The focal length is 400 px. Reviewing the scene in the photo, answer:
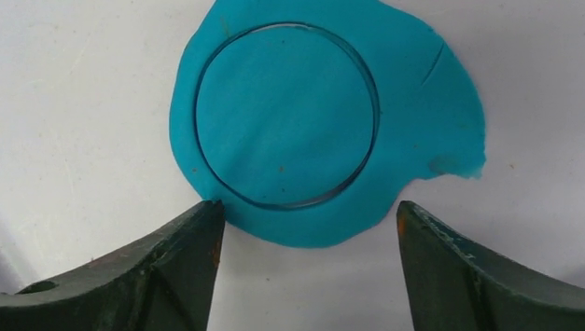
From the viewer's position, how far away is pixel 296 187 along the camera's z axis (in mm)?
149

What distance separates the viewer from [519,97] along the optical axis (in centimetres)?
13.8

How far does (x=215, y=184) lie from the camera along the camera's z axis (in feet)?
0.505

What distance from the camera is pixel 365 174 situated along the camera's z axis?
147 mm

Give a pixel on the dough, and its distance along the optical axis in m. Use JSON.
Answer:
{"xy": [425, 97], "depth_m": 0.140}

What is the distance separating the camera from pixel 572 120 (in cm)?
13.7

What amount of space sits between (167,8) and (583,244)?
0.177 metres

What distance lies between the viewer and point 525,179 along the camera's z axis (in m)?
0.143

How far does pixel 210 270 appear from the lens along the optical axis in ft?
0.439

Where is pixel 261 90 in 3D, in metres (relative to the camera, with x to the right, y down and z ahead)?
(-0.011, -0.026, 0.143)

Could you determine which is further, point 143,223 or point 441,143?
point 143,223

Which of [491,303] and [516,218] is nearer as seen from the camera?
[491,303]

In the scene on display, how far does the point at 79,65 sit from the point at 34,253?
8.0 cm

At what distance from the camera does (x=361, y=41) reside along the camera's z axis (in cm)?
13.8

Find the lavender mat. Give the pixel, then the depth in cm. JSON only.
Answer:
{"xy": [575, 41], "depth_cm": 13.2}

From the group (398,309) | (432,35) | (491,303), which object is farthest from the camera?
(398,309)

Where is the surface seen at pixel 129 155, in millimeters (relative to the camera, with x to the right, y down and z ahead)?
(-62, -4, 158)

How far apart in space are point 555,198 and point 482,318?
0.097 m

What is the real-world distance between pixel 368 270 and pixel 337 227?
0.022 m
